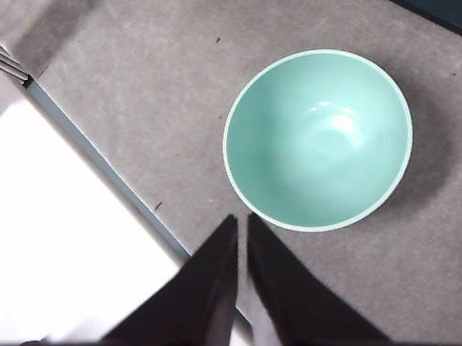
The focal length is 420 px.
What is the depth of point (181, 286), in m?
0.082
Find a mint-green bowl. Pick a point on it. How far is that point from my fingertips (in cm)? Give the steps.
Where the fingertips would meet: at (243, 227), depth ≈ 12.3 cm
Mint-green bowl: at (319, 138), depth ≈ 31.8 cm
Ahead = object depth − fingertip depth = 31.8 − 12.3 = 19.5 cm
Right of the fingertips ≈ 5.9 cm
Down from the fingertips ≈ -2.1 cm
Straight-line distance = √(ahead² + right² + down²) = √(19.5² + 5.9² + (-2.1)²) = 20.5 cm
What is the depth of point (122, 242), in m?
0.355
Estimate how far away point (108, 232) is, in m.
0.363
